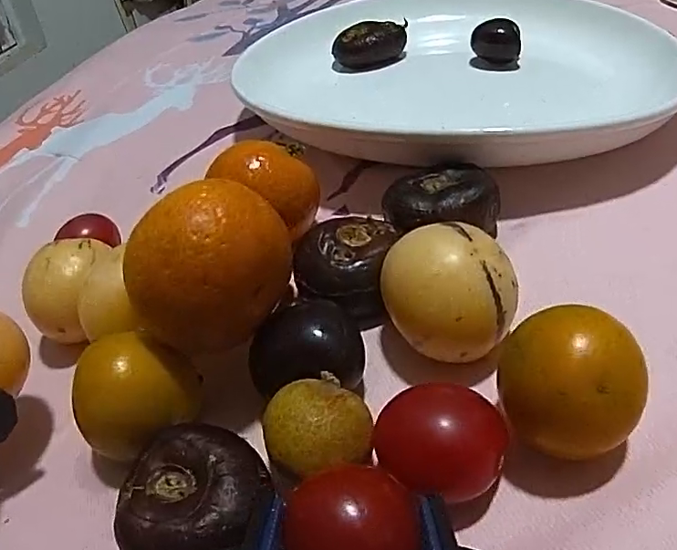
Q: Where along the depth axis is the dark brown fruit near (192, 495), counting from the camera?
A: Roughly 12.0 cm from the viewpoint.
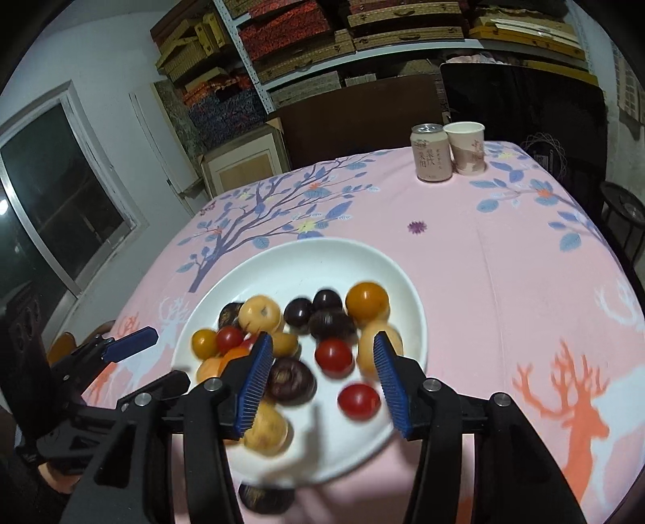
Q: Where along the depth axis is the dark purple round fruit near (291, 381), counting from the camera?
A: Roughly 18.2 cm from the viewpoint.
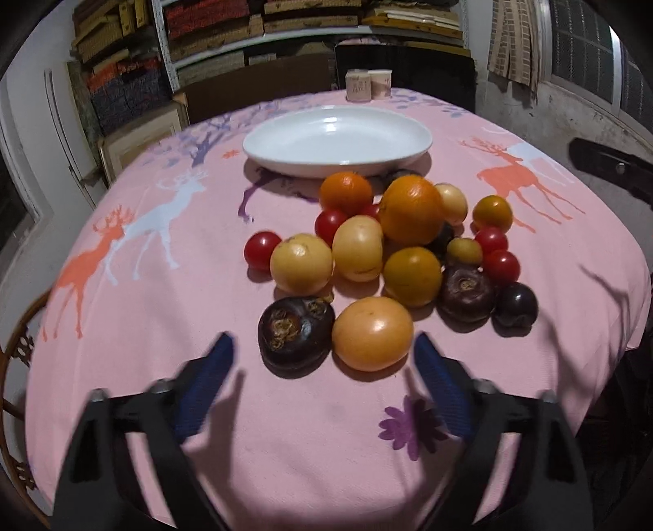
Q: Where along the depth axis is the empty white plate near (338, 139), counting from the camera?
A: Roughly 33.9 cm from the viewpoint.
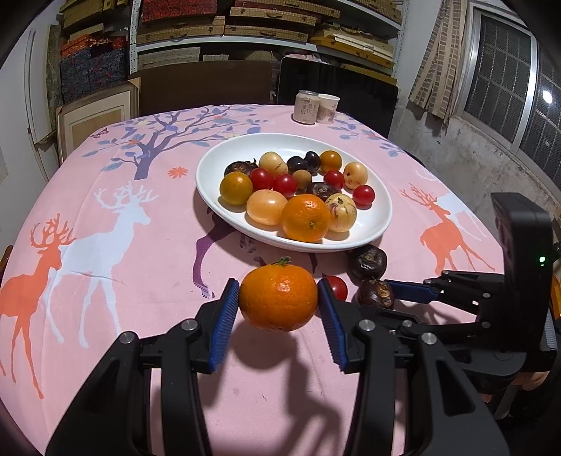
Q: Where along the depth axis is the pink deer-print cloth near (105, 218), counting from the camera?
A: Roughly 20.9 cm from the viewpoint.
